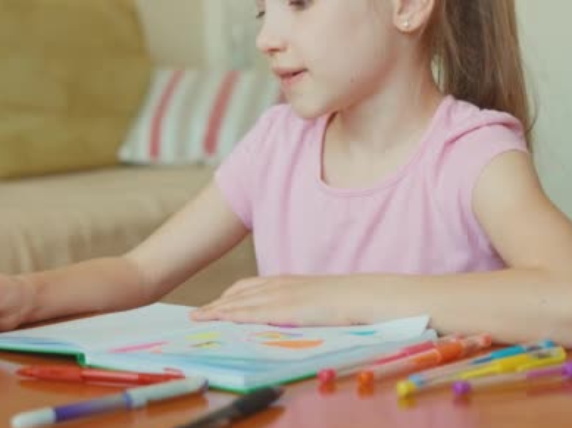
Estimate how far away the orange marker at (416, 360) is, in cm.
156.9
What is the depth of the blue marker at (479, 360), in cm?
154.2
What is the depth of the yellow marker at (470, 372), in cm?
153.0
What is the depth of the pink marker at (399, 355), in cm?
156.8
